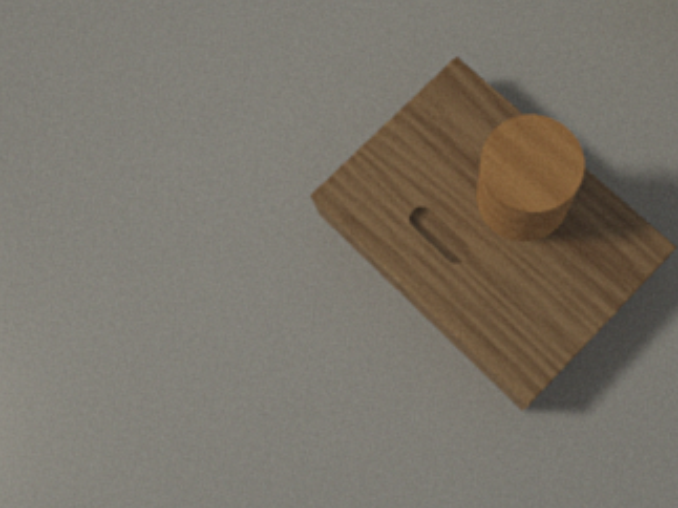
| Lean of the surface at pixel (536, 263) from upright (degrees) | 90° |
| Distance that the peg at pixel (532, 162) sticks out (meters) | 0.032 m |
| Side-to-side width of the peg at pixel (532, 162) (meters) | 0.029 m |
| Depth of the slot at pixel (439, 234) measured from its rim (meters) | 0.004 m |
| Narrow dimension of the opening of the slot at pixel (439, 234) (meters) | 0.008 m |
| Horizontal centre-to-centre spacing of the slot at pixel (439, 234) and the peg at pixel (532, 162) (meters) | 0.029 m |
